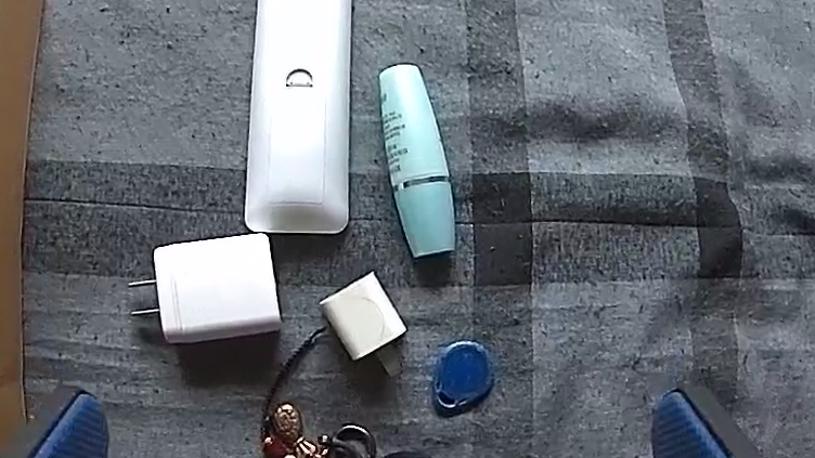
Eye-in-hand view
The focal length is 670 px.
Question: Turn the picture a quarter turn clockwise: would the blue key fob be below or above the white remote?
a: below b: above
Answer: a

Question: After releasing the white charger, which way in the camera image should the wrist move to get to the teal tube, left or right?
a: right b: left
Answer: a

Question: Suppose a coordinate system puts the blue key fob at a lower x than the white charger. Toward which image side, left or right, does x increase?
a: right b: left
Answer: b

